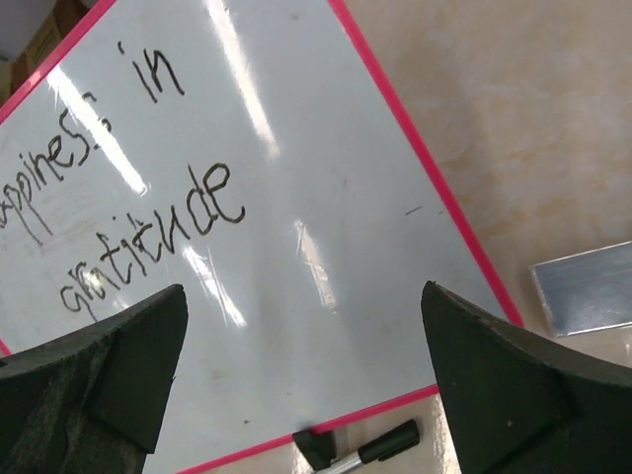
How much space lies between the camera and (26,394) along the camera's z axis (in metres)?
0.065

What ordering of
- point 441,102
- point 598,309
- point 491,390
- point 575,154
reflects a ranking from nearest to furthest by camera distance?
point 491,390
point 598,309
point 575,154
point 441,102

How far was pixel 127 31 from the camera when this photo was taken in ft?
0.655

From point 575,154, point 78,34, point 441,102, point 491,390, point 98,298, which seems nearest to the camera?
point 491,390

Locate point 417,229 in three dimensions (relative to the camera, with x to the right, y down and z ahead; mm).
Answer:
(52, -6, 198)

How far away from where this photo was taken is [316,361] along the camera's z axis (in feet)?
0.776

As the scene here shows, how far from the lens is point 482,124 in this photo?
274 mm

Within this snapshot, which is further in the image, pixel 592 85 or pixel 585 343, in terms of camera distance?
pixel 592 85

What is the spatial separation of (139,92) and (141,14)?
1.50 inches

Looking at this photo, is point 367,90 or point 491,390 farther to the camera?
point 367,90

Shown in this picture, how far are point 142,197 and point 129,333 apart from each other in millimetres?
151

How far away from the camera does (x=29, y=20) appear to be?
0.588 metres

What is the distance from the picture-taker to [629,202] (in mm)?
221

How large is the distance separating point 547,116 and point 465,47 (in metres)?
0.086

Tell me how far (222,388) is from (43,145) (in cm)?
19.1

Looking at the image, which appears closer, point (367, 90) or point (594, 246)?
point (367, 90)

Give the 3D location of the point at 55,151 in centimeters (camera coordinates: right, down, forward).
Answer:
(-15.9, -5.4, 23.4)

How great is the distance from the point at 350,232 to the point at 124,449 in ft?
0.463

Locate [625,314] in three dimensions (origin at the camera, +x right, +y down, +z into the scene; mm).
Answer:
(144, 34, 178)

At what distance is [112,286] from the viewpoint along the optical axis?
0.258 m

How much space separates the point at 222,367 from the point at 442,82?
26.4cm

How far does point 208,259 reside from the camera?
233 millimetres

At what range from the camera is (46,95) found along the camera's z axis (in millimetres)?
222
